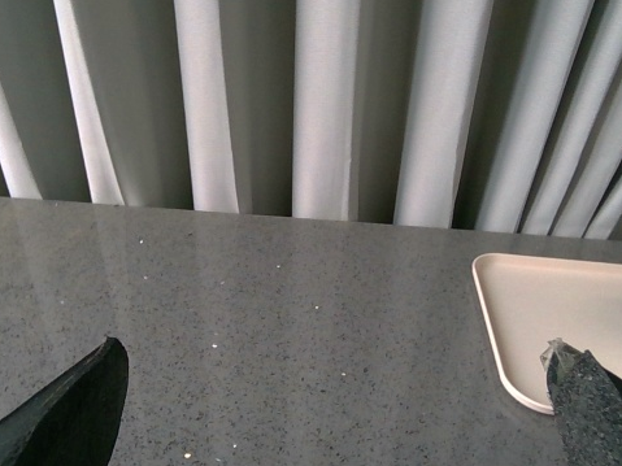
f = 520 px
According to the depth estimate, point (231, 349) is 44 centimeters from the camera.
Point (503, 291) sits 54 centimeters from the camera.
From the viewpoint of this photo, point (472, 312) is 51 centimeters away.
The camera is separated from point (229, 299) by 51 centimeters.
